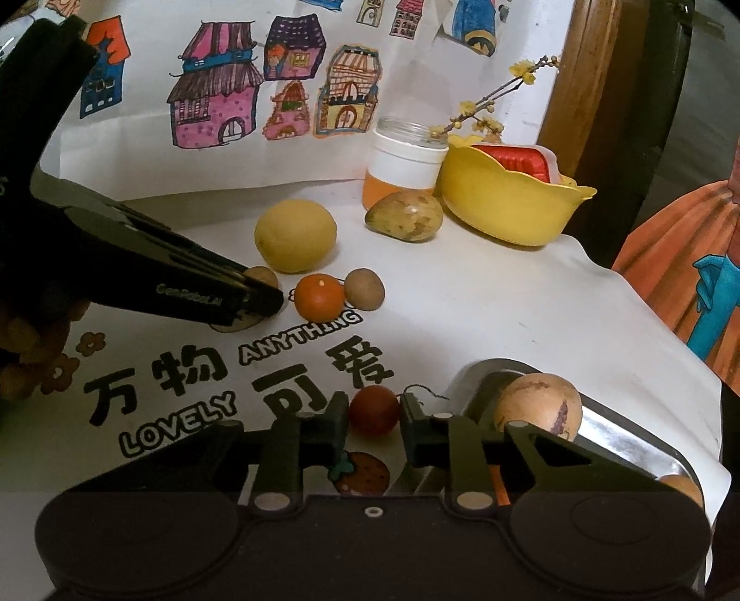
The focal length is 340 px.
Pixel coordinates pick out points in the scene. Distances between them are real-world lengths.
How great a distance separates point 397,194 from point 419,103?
0.494 ft

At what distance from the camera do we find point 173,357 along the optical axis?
17.0 centimetres

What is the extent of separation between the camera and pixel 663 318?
539mm

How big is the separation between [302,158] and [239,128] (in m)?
0.08

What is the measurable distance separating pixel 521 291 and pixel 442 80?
283 millimetres

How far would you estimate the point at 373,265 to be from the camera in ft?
0.95

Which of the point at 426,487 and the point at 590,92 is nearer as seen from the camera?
the point at 426,487

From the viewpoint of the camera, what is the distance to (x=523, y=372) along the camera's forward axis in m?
0.20

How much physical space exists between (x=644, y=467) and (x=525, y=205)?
0.913ft

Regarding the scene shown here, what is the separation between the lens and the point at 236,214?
0.30 metres

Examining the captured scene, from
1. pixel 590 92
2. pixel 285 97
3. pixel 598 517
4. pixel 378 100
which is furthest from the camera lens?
pixel 590 92

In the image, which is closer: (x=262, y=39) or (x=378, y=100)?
(x=262, y=39)

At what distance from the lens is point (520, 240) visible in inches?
14.62

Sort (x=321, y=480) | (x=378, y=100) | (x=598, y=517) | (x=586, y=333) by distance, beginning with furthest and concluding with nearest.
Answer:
(x=378, y=100)
(x=586, y=333)
(x=321, y=480)
(x=598, y=517)

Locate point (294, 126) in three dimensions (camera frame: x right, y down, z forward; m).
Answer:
(-0.072, -0.176, 0.275)

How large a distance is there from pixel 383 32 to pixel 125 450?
0.40m

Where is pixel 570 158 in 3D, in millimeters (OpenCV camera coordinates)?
(299, -245, 422)

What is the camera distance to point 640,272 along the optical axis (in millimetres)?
558

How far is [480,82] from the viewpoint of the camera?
391 millimetres

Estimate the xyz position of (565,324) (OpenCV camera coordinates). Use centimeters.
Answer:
(17.8, 0.4, 28.6)

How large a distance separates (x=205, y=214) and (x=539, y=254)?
38.3 centimetres

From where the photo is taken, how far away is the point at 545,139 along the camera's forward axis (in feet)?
1.44

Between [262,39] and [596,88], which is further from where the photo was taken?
[596,88]
